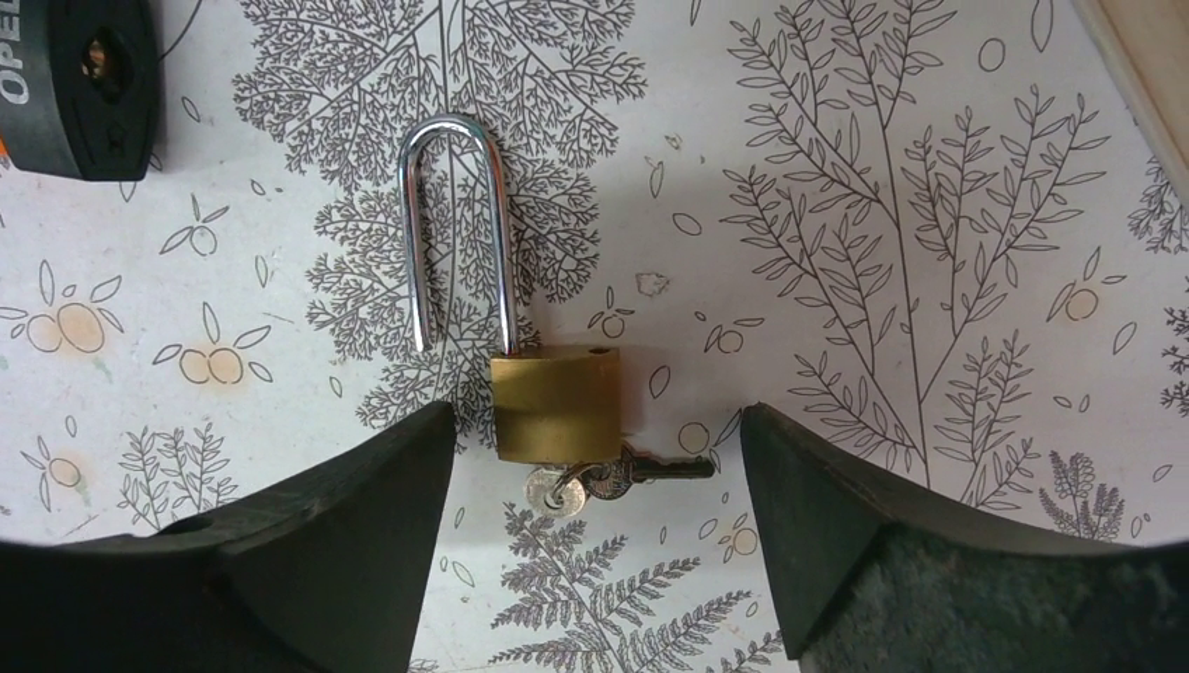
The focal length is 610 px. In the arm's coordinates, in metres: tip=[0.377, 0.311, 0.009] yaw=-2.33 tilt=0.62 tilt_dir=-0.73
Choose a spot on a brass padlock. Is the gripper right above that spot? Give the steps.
Brass padlock: at (555, 403)
Spot straight below the gripper: (596, 417)
Gap right in the picture ≈ -0.009 m
Gap up in the picture ≈ 0.007 m
Picture right, in the arm's axes = (cos(yaw), sin(yaw)) = (cos(-2.33), sin(-2.33)) = (-0.688, -0.725)
Picture up, in the arm's axes = (-sin(yaw), cos(yaw)) = (0.725, -0.688)
Move = gap right · picture right + gap up · picture up = -0.009 · (-0.688, -0.725) + 0.007 · (0.725, -0.688) = (0.011, 0.002) m
New position = tip + move = (0.377, 0.311) + (0.011, 0.002) = (0.388, 0.313) m
Distance to move = √(0.011² + 0.002²) = 0.011 m
Lined up (within 0.02 m)? 0.011 < 0.02, so yes
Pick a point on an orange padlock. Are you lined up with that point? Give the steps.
Orange padlock: at (79, 83)
Spot straight below the gripper: (596, 417)
Gap right in the picture ≈ -0.099 m
Gap up in the picture ≈ 0.075 m
Picture right, in the arm's axes = (cos(yaw), sin(yaw)) = (cos(-2.33), sin(-2.33)) = (-0.688, -0.725)
Picture up, in the arm's axes = (-sin(yaw), cos(yaw)) = (0.725, -0.688)
Move = gap right · picture right + gap up · picture up = -0.099 · (-0.688, -0.725) + 0.075 · (0.725, -0.688) = (0.122, 0.020) m
New position = tip + move = (0.377, 0.311) + (0.122, 0.020) = (0.499, 0.331) m
Distance to move = √(0.122² + 0.020²) = 0.124 m
Lined up (within 0.02 m)? 0.124 ≥ 0.02, so no
